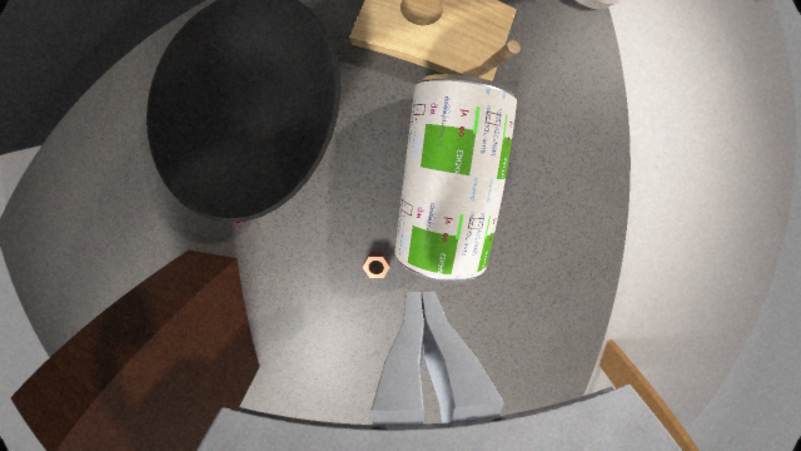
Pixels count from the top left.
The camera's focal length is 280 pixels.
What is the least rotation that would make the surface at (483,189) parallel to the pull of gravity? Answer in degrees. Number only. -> 70
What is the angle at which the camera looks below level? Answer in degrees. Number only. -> 72
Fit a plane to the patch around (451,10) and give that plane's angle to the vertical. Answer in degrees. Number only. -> 90
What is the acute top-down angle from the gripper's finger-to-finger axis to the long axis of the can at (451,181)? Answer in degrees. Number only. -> 82
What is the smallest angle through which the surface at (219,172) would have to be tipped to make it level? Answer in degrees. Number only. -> 42
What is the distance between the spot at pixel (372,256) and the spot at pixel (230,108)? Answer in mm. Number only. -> 171
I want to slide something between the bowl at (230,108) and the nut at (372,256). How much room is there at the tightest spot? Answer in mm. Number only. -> 79
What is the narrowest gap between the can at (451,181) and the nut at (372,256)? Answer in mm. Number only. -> 20
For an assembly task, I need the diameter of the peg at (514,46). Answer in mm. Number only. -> 7
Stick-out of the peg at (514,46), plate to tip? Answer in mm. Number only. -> 59
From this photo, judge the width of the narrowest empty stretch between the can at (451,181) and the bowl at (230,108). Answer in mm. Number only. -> 44
